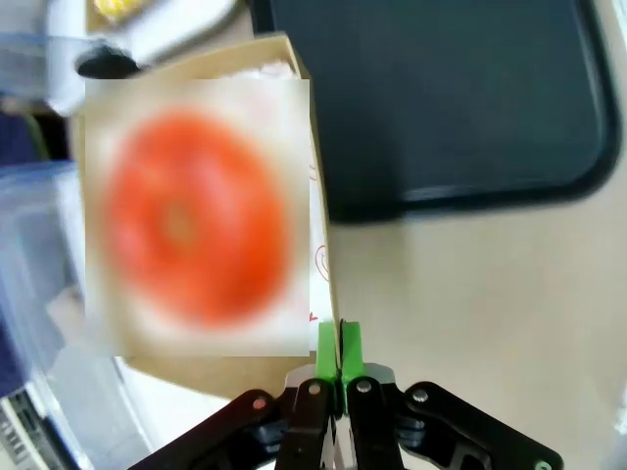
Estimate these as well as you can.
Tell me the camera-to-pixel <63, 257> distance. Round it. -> About 38 centimeters
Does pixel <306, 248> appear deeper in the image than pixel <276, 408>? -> Yes
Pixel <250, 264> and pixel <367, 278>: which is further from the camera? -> Pixel <367, 278>
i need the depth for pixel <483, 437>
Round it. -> About 8 centimeters
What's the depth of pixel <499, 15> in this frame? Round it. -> About 19 centimeters
